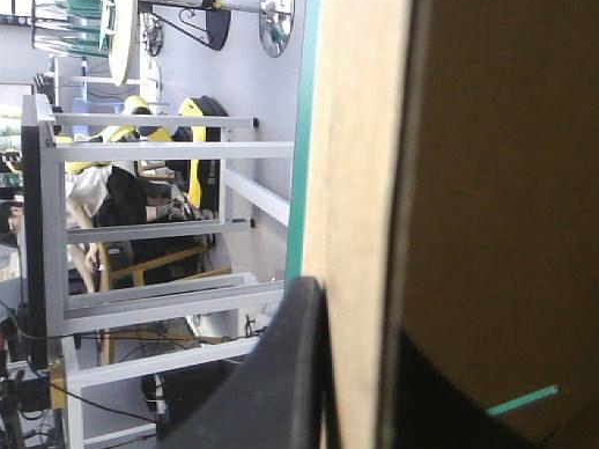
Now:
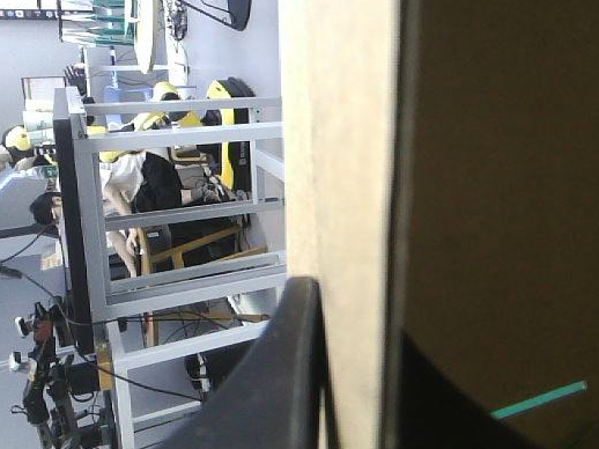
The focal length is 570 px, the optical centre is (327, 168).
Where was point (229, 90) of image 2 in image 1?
[202, 109]
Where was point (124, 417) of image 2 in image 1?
[75, 437]
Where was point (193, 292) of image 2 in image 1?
[154, 310]
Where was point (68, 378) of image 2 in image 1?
[19, 395]
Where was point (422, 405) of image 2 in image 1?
on the gripper
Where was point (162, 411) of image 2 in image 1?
[115, 433]
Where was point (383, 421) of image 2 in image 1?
on the gripper
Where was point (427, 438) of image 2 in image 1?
on the gripper
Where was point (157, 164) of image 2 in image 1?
[123, 179]
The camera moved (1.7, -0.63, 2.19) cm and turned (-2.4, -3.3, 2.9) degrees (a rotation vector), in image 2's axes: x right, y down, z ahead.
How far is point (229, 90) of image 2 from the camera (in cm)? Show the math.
Match in image 1: (202, 109)
Lens distortion: small
Corrected for the turn = (202, 109) rotated by (2.4, 3.3, -2.9) degrees = (232, 91)
Disparity in x = 232 - 229 = 3 px, too small to triangulate
Depth by eye ≈ 353.5 cm
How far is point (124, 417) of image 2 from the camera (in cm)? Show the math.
Match in image 1: (75, 437)
Lens distortion: small
Corrected for the turn = (75, 437) rotated by (2.4, 3.3, -2.9) degrees = (130, 414)
Disparity in x = 130 - 124 = 6 px, too small to triangulate
Depth by eye ≈ 251.8 cm
